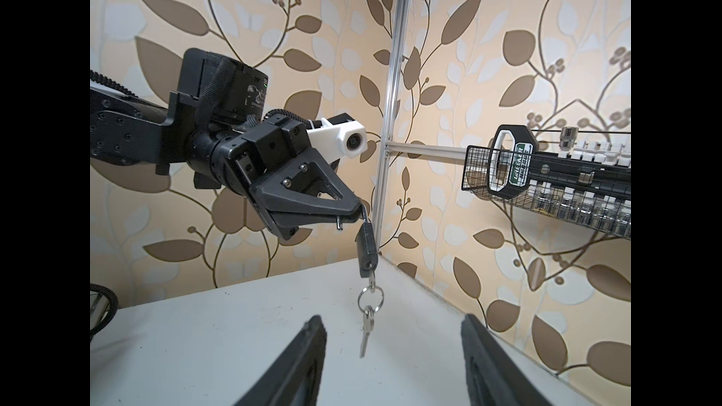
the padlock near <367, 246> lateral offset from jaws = Left: 1.9 centimetres
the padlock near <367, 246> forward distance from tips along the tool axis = 7.7 centimetres
